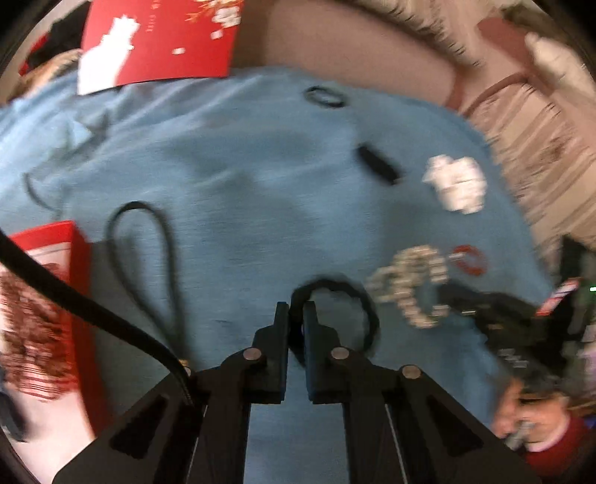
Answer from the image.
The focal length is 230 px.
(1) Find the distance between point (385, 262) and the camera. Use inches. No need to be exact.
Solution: 7 inches
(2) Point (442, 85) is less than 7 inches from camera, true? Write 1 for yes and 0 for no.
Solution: 0
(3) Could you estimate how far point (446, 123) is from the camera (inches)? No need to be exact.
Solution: 17 inches
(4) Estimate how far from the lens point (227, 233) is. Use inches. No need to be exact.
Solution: 6 inches
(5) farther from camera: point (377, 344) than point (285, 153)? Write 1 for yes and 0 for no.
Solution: 0
